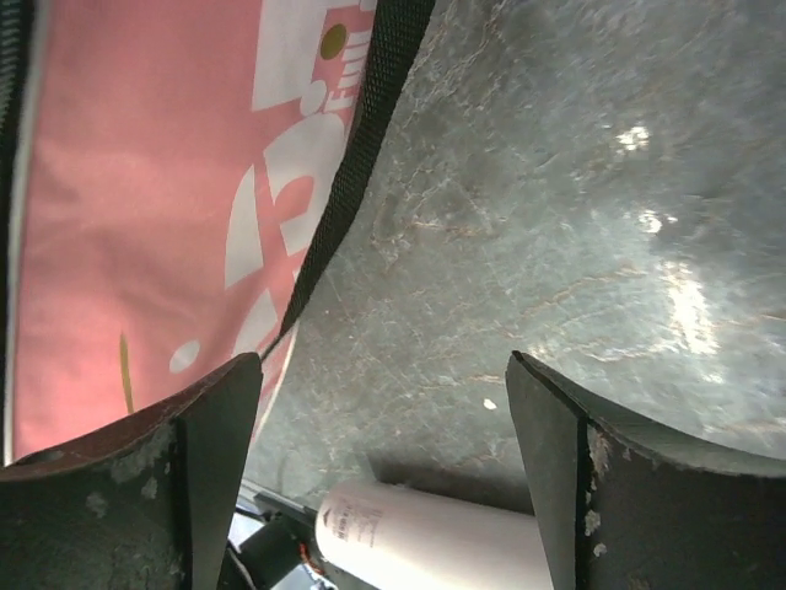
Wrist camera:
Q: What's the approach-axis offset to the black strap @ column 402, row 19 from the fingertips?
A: around 4.9 inches
